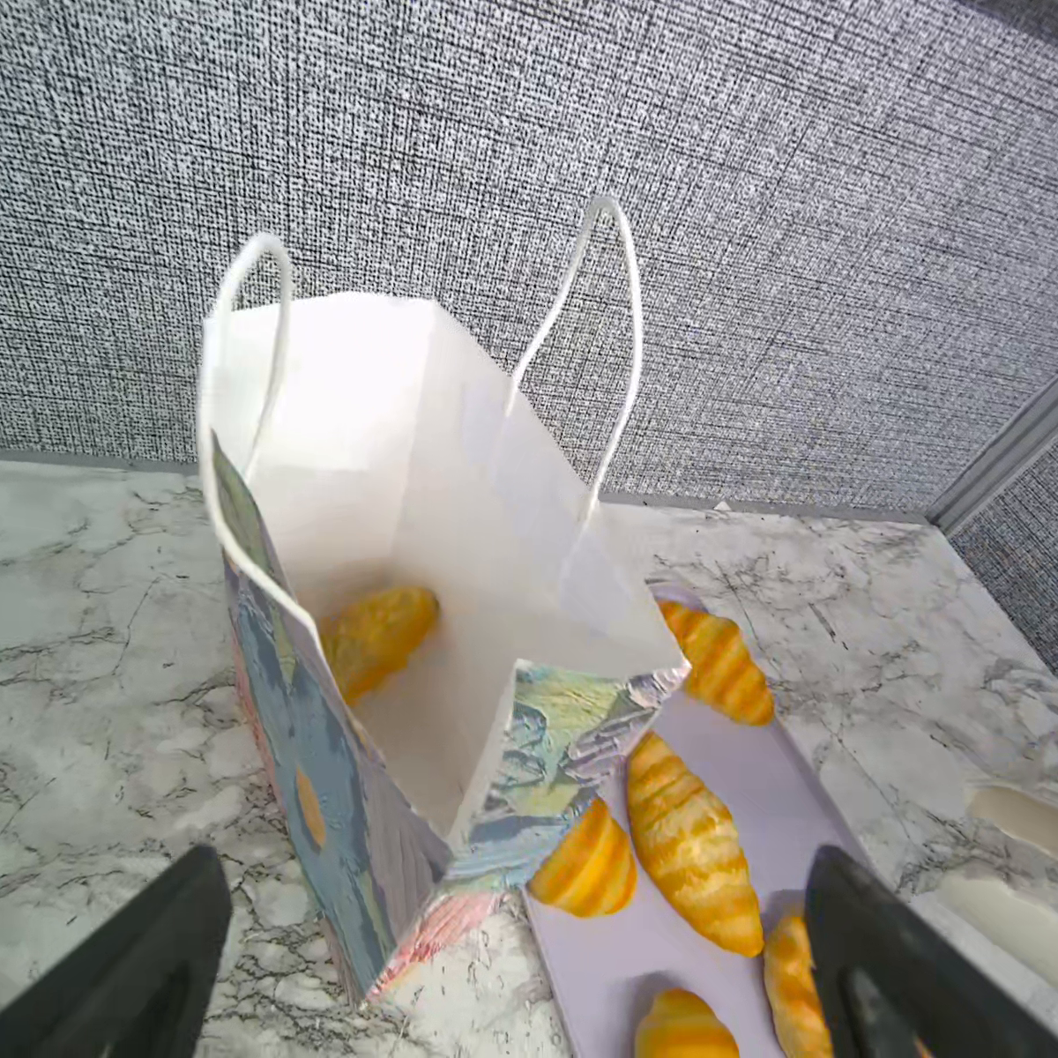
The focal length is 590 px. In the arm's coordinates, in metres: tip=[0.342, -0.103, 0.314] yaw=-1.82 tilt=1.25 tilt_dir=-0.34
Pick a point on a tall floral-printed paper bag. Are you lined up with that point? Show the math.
Tall floral-printed paper bag: at (419, 459)
Where the gripper would land if lowered straight down: below the image
Error right in the image ≈ -0.018 m
Error up in the image ≈ 0.243 m
Image right, in the arm's axes = (cos(yaw), sin(yaw)) = (cos(-1.82), sin(-1.82)) = (-0.247, -0.969)
Image up, in the arm's axes = (-sin(yaw), cos(yaw)) = (0.969, -0.247)
Move = error right * image right + error up * image up = -0.018 * (-0.247, -0.969) + 0.243 * (0.969, -0.247) = (0.240, -0.043) m
Target = tip + move = (0.342, -0.103) + (0.240, -0.043) = (0.582, -0.146) m
Length of the move = sqrt(0.240^2 + (-0.043)^2) = 0.244 m
Lined up (within 0.02 m)? 0.244 >= 0.02, so no
